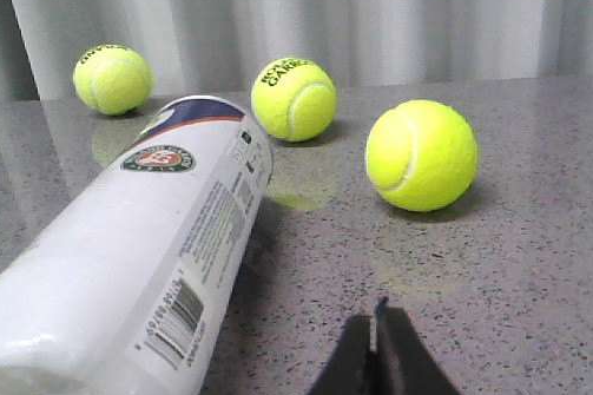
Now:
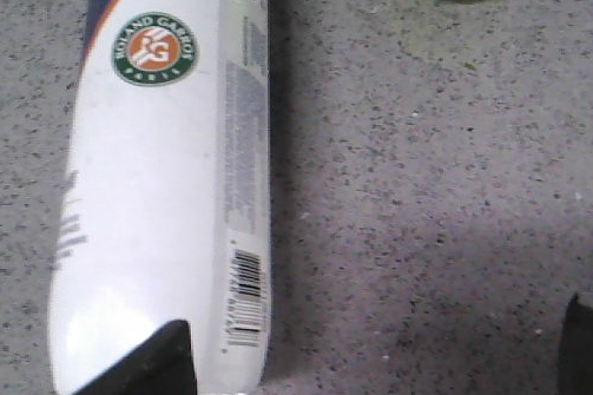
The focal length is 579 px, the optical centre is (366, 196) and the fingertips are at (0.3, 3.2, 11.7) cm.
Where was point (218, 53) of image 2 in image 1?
[211, 173]
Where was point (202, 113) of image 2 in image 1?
[184, 192]
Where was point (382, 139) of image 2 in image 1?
[352, 299]
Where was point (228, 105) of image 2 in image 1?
[208, 199]
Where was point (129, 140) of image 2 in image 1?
[114, 193]
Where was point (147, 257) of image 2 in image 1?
[92, 249]
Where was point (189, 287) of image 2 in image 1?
[123, 278]
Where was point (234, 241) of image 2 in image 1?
[182, 271]
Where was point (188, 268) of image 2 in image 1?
[129, 264]
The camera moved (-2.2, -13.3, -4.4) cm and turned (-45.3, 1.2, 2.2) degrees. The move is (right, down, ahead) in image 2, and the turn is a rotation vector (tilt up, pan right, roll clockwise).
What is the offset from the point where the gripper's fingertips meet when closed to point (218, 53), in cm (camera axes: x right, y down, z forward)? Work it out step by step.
Match in image 1: (211, 173)
Lens distortion: small
Corrected for the turn = (211, 173) rotated by (45.3, -1.2, -2.2) degrees = (107, -428)
Parallax in y = -428 - 53 = -481 px
Pixels from centre = -428 - 196 = -624 px
Depth = (focal length * move down - pixels from centre * move ahead) / parallax = (579 * (-13.3) - (-624) * (-4.4)) / (-481) = (-7700.7 - 2745.6) / (-481) = -10446.3 / (-481) = 21.7 cm
Right of the camera = (x - centre x) * depth / focal length = (218 - 366) * 21.7 / 579 = -5.5 cm
Down from the camera = (y - centre y) * depth / focal length = (53 - 196) * 21.7 / 579 = -5.4 cm
From the fingertips = (right, down, depth) - fingertips = (-5.5, -5.4, 21.7) - (0.3, 3.2, 11.7) = (-5.8, -8.6, 10.0) cm
Between the fingers? no
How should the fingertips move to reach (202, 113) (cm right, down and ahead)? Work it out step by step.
Match in image 1: (184, 192)
Lens distortion: small
Corrected for the turn = (184, 192) rotated by (45.3, -1.2, -2.2) degrees = (77, -387)
Parallax in y = -387 - 113 = -500 px
Pixels from centre = -387 - 196 = -583 px
Depth = (focal length * move down - pixels from centre * move ahead) / parallax = (579 * (-13.3) - (-583) * (-4.4)) / (-500) = (-7700.7 - 2565.2) / (-500) = -10265.9 / (-500) = 20.5 cm
Right of the camera = (x - centre x) * depth / focal length = (202 - 366) * 20.5 / 579 = -5.8 cm
Down from the camera = (y - centre y) * depth / focal length = (113 - 196) * 20.5 / 579 = -2.9 cm
From the fingertips = (right, down, depth) - fingertips = (-5.8, -2.9, 20.5) - (0.3, 3.2, 11.7) = (-6.1, -6.1, 8.8) cm
Between the fingers? no
